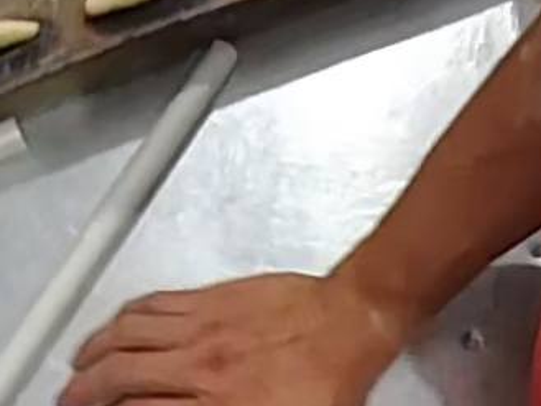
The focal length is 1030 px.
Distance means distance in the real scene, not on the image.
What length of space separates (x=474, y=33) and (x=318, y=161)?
0.431ft

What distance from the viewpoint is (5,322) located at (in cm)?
61.2

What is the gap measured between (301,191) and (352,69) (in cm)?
8.8

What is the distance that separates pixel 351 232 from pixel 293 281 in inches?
2.65

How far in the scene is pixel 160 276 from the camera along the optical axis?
24.65 inches

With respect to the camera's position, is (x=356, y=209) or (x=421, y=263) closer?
(x=421, y=263)

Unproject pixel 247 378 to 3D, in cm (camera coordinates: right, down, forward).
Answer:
(-1.3, 9.5, 55.9)

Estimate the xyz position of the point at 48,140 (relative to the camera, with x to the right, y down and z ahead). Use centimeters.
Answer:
(-14.2, -4.0, 65.3)

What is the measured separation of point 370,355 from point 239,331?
0.239 ft

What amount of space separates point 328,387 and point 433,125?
192 millimetres

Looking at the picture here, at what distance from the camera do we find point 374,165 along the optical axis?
652mm

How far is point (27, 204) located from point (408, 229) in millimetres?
241

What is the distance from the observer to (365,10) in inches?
26.38

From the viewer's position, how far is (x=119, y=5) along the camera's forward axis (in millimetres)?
676

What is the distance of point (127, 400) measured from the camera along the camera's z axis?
0.559m

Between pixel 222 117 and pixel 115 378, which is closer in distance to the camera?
pixel 115 378

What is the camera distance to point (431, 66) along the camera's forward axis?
66.3 centimetres

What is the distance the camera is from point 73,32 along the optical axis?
2.225 feet

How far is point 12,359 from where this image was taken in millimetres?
596

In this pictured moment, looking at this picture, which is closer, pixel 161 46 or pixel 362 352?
pixel 362 352

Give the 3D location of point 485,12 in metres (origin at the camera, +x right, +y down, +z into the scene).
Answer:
(0.141, -0.125, 0.678)
